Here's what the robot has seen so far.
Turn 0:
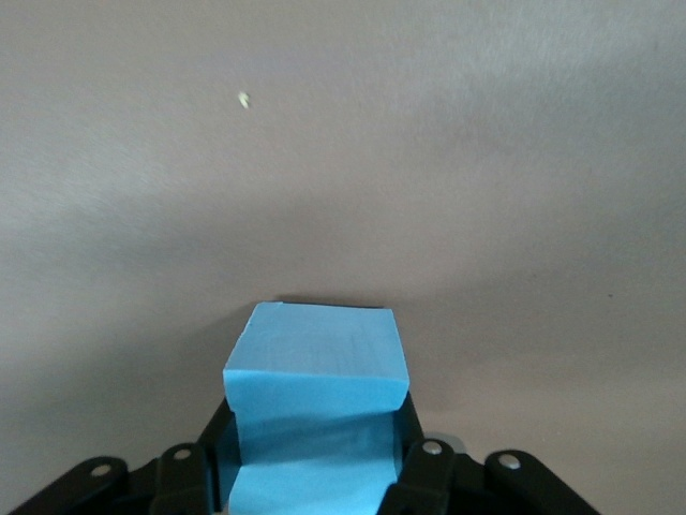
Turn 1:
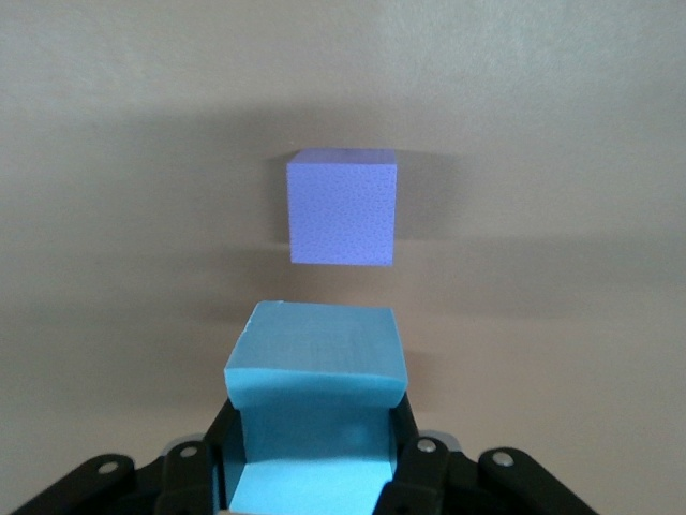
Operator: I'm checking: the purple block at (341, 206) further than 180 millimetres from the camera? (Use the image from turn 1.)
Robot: Yes.
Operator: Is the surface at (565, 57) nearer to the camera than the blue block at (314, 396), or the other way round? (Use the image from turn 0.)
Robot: The blue block at (314, 396).
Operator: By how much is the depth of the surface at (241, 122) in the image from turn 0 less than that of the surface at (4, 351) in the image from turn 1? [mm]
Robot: 206 millimetres.
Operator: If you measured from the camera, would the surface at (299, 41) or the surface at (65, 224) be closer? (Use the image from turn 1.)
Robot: The surface at (299, 41).
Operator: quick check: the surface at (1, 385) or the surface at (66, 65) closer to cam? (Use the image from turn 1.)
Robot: The surface at (66, 65).
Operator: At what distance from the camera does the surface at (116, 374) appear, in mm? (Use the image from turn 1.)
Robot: Approx. 383 millimetres.
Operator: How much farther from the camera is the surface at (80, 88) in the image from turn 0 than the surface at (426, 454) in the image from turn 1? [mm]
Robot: 61 millimetres.
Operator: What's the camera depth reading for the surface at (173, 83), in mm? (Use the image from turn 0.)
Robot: Approx. 172 millimetres.
